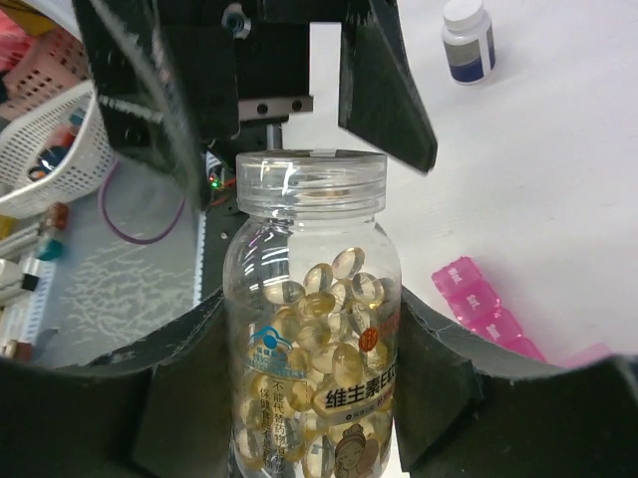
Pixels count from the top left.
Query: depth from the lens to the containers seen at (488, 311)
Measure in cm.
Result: 32.7 cm
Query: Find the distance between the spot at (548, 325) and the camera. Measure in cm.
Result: 32.3 cm
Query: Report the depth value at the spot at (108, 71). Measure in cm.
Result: 14.8 cm
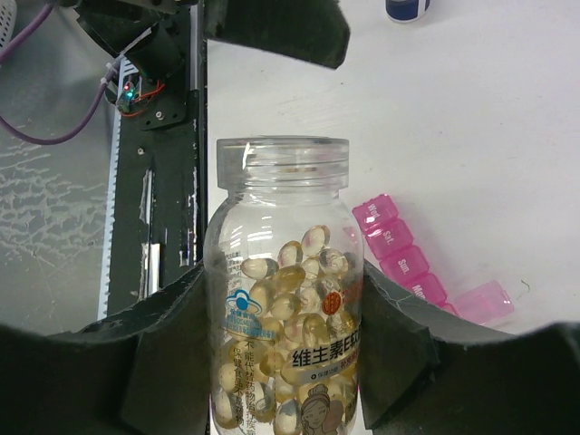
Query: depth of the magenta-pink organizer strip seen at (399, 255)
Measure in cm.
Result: 32.2 cm
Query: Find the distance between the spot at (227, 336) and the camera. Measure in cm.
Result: 9.5 cm
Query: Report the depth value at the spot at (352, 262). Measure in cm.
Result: 9.7 cm
